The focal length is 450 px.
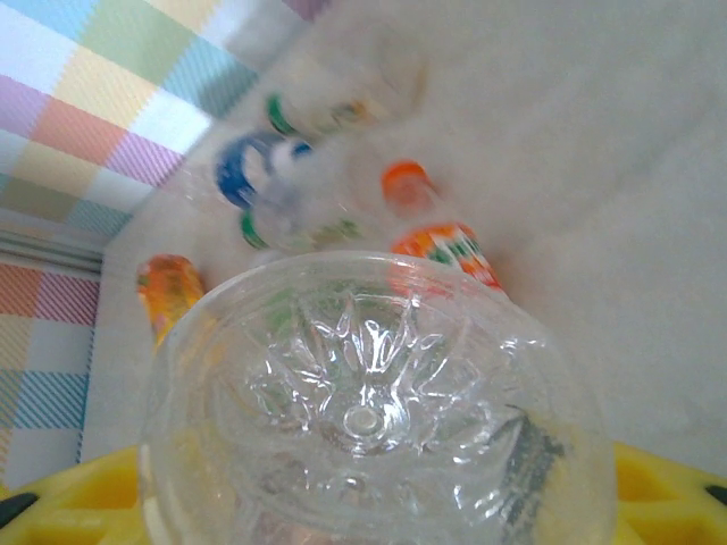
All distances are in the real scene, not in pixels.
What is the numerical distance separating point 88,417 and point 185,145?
42.0cm

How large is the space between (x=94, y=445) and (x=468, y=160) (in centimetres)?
62.2

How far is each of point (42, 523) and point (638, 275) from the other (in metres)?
0.224

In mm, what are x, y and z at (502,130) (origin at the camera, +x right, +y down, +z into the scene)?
(88, -88, 270)

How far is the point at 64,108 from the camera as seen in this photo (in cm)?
52.7

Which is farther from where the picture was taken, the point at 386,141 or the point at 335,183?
the point at 386,141

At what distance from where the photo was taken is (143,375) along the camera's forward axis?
54.8 centimetres

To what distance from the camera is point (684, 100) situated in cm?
20.6

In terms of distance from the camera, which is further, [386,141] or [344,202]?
[386,141]

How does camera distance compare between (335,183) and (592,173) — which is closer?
(592,173)

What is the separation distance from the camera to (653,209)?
204mm

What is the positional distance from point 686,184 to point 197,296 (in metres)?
0.393

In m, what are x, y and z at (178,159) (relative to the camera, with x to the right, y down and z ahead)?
(-0.253, -0.162, 0.627)

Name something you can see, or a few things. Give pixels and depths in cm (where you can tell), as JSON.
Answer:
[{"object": "clear bottle", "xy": [375, 421]}, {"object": "orange-labelled bottle", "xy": [445, 243], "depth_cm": 22.3}]

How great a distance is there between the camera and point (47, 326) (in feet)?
2.398

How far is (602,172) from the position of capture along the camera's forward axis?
22.4 centimetres

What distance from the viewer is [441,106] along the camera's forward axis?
0.310 metres

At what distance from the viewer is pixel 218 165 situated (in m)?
0.388
